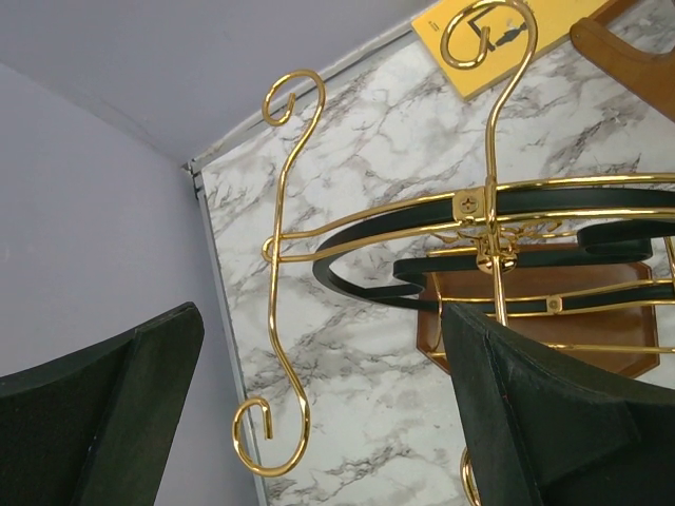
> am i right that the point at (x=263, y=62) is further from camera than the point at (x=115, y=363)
yes
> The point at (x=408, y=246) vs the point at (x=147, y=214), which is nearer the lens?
The point at (x=408, y=246), it seems.
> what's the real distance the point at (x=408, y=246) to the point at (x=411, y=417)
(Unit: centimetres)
19.1 cm
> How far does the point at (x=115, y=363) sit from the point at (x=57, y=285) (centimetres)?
Around 39.0 cm.
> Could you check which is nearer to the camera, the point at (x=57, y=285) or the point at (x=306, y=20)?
Going with the point at (x=57, y=285).
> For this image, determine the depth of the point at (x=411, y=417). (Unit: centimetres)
The camera is 43.9 cm from the point at (x=411, y=417).
